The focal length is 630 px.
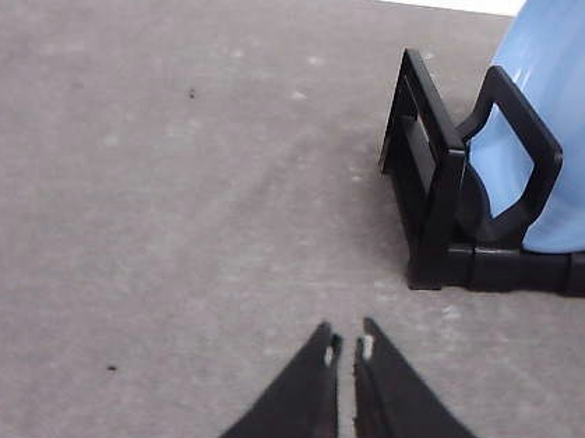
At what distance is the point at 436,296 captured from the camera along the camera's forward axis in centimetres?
31.1

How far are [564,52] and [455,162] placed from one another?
16.3cm

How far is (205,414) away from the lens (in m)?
0.24

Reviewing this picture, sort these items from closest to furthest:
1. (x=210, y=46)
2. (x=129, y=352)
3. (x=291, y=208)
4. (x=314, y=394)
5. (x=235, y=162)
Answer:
(x=314, y=394) < (x=129, y=352) < (x=291, y=208) < (x=235, y=162) < (x=210, y=46)

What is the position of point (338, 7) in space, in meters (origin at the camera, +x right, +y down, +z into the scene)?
(0.049, -0.225, 0.665)

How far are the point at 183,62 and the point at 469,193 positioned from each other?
0.870 ft

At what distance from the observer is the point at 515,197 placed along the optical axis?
1.108ft

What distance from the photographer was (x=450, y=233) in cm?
29.9

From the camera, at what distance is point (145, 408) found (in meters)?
0.24

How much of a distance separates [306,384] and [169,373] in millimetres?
172

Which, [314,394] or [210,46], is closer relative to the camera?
[314,394]

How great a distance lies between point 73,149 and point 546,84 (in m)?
0.29

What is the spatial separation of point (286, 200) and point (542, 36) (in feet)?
0.64

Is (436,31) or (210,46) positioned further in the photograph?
(436,31)

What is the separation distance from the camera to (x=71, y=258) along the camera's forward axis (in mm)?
307

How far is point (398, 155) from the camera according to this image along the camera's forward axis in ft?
1.25

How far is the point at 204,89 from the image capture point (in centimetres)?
47.0

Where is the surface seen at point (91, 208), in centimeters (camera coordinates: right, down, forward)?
(-10.4, -0.6, 34.1)

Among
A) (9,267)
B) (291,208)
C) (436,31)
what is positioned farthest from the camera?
(436,31)

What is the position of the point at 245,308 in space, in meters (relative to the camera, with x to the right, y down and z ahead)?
(-0.021, 0.041, 0.292)

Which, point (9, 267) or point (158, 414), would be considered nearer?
point (158, 414)

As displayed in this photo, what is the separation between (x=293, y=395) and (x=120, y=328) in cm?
19.5

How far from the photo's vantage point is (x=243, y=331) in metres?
0.28
